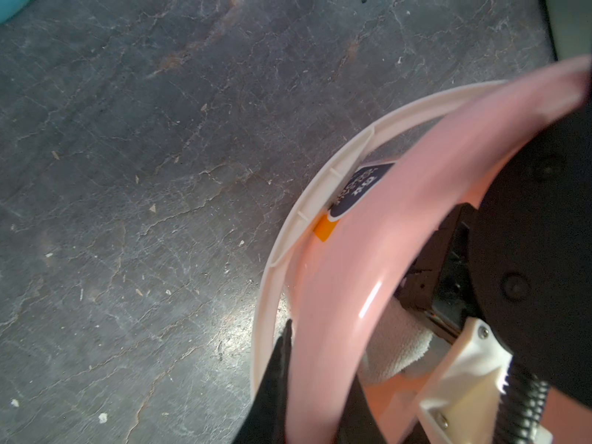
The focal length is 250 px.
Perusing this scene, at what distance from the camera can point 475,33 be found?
0.272 meters

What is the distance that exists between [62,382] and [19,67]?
22.1cm

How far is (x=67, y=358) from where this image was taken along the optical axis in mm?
208

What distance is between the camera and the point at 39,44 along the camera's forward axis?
0.607 feet

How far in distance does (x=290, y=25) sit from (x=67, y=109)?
0.625 ft

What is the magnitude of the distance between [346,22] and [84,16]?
0.215 meters

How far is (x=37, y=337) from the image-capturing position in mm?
202

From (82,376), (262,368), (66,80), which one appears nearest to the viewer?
(262,368)

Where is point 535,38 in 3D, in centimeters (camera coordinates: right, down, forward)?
(30.8, -22.1, 29.4)

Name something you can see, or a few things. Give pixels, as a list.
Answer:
- cloth [398, 345]

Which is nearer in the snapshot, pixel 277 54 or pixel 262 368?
pixel 262 368

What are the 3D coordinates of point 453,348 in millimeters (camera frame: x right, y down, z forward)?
(88, 66, 134)

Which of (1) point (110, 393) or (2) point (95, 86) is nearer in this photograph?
(2) point (95, 86)

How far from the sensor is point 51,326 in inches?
8.00

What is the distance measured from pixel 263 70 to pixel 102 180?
6.18 inches

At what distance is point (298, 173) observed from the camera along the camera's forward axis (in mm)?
238

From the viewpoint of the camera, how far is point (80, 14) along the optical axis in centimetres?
18.8

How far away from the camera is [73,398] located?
0.211m
